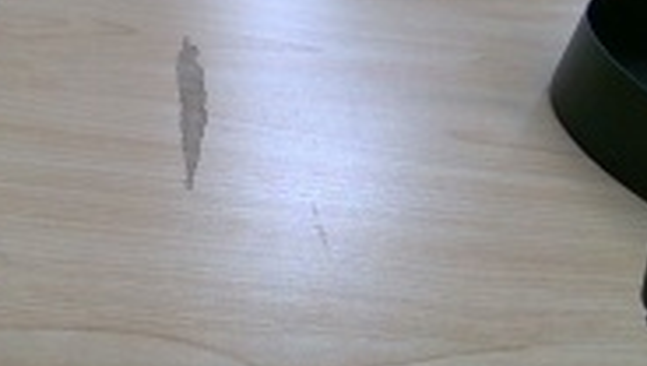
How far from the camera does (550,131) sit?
30.0cm

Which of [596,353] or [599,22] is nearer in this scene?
[596,353]

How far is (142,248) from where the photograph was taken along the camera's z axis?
0.195 meters

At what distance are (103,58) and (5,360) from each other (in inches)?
5.35

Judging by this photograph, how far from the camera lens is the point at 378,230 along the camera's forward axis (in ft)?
0.746

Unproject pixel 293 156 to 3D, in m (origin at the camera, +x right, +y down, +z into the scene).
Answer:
(-0.010, -0.009, 0.245)

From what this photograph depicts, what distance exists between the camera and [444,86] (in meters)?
0.311

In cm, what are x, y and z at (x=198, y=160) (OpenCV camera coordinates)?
(-3.9, -0.7, 23.1)

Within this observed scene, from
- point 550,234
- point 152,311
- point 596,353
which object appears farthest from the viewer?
point 550,234

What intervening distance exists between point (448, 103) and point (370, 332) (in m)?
0.129

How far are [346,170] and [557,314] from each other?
0.073 m

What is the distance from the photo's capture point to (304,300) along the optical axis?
0.646ft

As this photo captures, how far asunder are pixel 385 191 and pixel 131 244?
8.4 cm

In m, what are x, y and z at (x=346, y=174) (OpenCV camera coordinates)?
(0.006, -0.003, 0.246)

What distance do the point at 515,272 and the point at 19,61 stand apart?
0.566 feet

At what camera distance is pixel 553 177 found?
27.5cm

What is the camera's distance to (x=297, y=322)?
0.191 m

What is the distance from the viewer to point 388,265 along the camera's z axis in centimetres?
21.6

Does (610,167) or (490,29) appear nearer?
(610,167)

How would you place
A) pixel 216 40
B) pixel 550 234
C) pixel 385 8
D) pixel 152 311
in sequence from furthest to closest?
pixel 385 8, pixel 216 40, pixel 550 234, pixel 152 311

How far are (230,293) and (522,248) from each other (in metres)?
0.094

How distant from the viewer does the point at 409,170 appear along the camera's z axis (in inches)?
10.09

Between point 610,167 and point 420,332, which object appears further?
point 610,167
